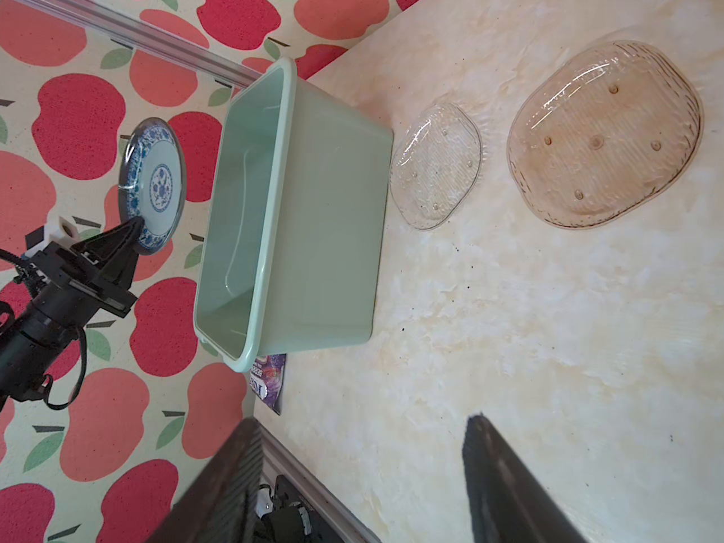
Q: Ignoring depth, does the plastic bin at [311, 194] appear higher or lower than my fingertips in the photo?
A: Higher
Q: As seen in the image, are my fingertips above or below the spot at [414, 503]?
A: Above
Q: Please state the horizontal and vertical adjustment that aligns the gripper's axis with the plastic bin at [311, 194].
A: 57 mm left, then 95 mm down
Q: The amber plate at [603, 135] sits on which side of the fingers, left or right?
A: Right
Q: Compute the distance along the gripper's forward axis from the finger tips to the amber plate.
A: 270 mm
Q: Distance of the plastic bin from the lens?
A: 469 mm
